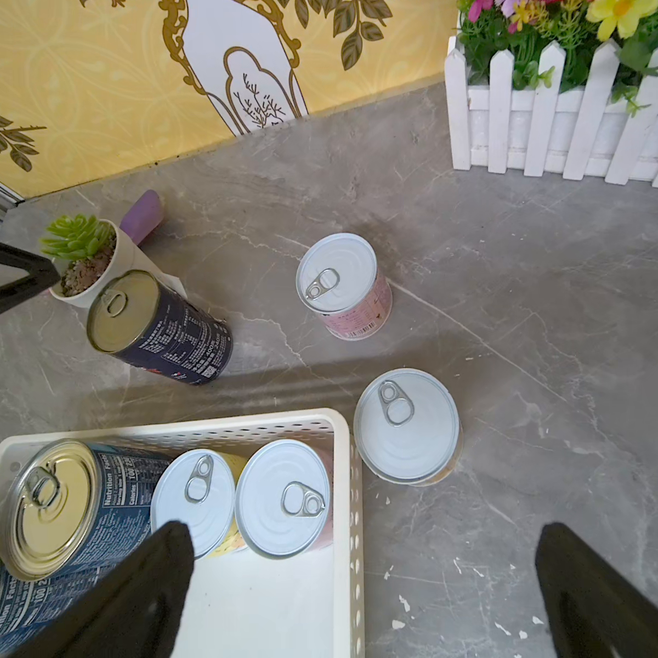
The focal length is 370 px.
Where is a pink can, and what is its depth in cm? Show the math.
Pixel: (340, 282)
Edges: (306, 304), (380, 272)
Span in the image = √((380 - 306)² + (304 - 272)²) = 81 px
Real span ≈ 7.0 cm
Depth = focal length × real span / span in the image = 370 × 7.0 / 81 = 32.0 cm
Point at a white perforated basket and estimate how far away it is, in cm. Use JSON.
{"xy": [264, 606], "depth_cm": 30.2}
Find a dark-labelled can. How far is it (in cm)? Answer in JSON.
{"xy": [146, 327], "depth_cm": 30.6}
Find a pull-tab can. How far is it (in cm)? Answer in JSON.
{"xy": [285, 481], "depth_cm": 27.2}
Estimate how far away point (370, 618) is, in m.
0.28
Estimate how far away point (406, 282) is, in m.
0.38
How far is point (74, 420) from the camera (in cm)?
43.1
